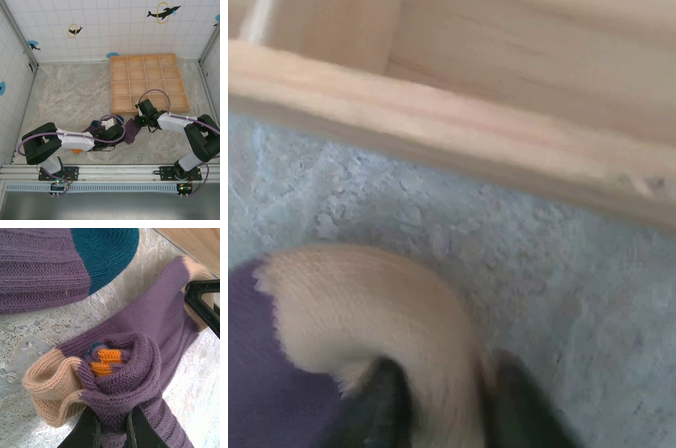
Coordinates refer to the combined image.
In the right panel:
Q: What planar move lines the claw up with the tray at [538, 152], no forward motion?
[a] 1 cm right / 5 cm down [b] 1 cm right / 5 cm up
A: [b]
